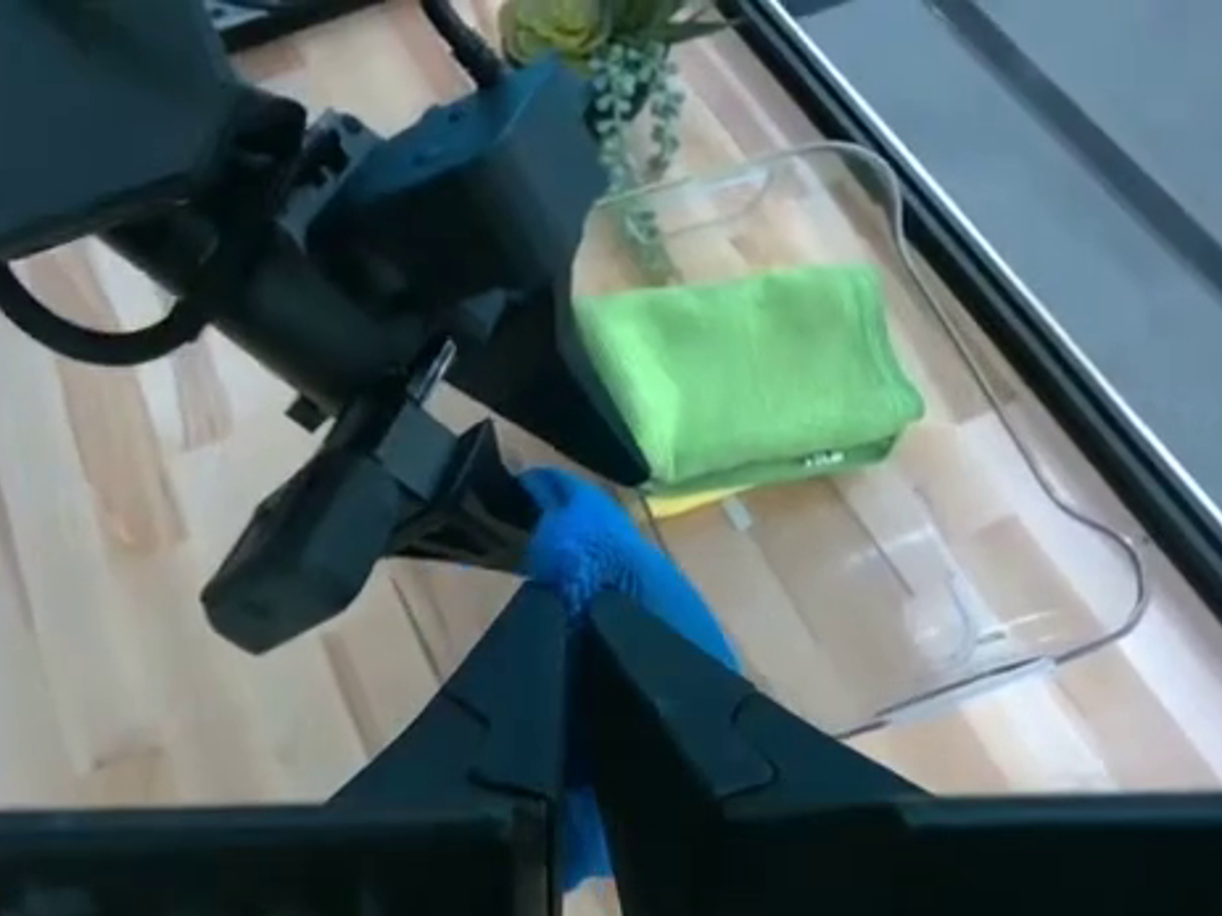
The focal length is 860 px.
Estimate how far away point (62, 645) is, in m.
0.431
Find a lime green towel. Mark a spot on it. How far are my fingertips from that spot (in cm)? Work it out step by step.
Where the fingertips would meet: at (590, 616), depth ≈ 10.9 cm
Lime green towel: at (756, 381), depth ≈ 41.6 cm
Forward = object depth − fingertip depth = 41.6 − 10.9 = 30.7 cm
Right of the fingertips ≈ 11.0 cm
Down from the fingertips ≈ -6.1 cm
Straight-line distance = √(forward² + right² + down²) = √(30.7² + 11.0² + (-6.1)²) = 33.2 cm
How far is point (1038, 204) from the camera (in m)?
1.595
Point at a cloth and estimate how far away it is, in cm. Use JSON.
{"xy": [574, 566], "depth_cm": 11.0}
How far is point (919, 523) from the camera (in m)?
0.447
